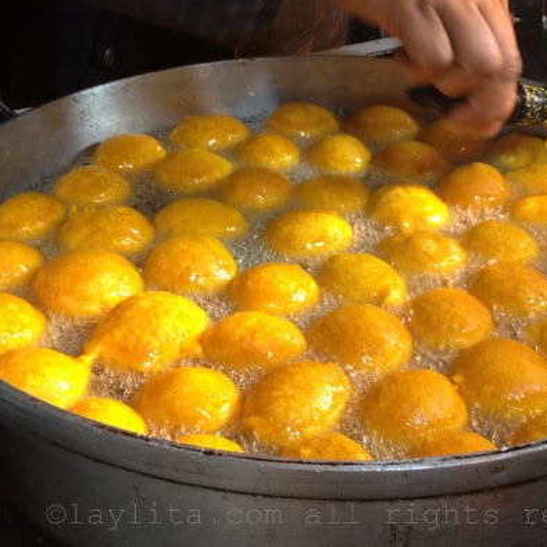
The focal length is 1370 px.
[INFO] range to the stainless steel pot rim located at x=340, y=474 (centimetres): 56
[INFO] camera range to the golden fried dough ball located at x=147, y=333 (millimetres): 726
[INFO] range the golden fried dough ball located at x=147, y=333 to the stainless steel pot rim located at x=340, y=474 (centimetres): 20
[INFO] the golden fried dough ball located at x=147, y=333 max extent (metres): 0.07
